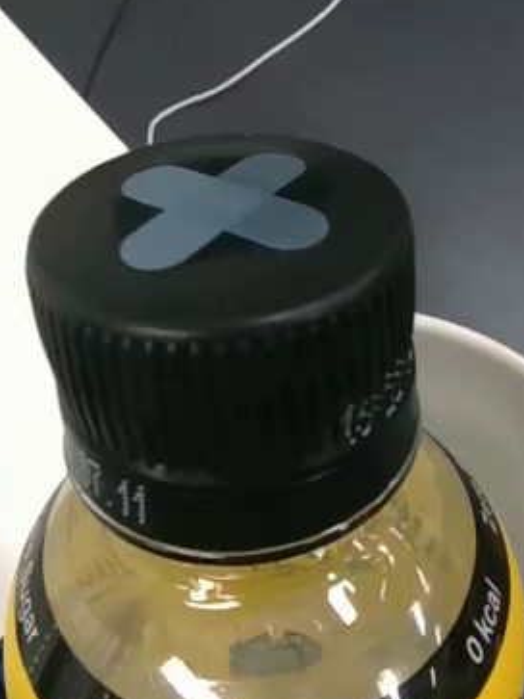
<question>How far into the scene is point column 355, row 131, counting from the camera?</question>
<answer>1363mm</answer>
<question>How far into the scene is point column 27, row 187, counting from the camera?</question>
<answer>559mm</answer>
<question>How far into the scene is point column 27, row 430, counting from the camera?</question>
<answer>513mm</answer>
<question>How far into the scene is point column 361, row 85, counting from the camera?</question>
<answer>1388mm</answer>
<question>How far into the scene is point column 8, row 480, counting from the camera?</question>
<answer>506mm</answer>
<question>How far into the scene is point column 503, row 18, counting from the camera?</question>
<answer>1389mm</answer>
